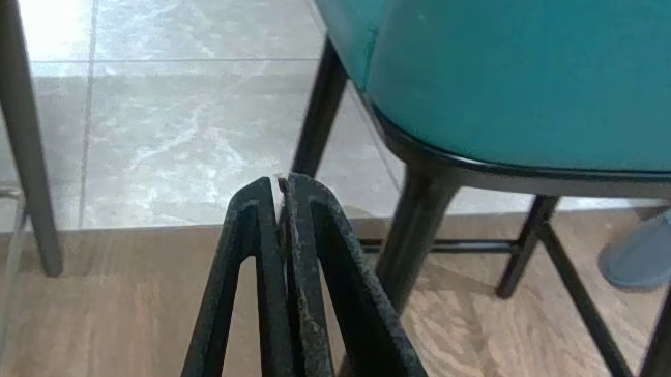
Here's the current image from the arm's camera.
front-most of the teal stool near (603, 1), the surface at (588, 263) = teal stool near (603, 1)
